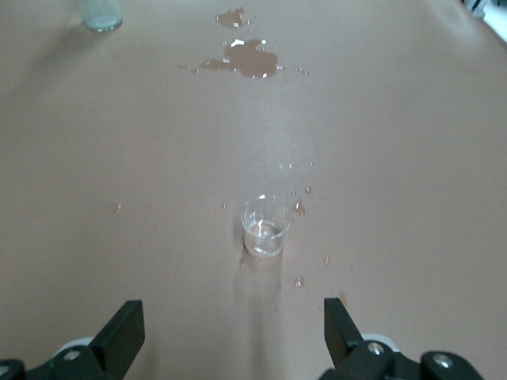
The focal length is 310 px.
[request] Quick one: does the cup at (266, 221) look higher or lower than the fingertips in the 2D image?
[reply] Higher
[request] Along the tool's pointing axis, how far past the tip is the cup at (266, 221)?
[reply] ~20.7 centimeters
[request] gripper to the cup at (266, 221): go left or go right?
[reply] Right
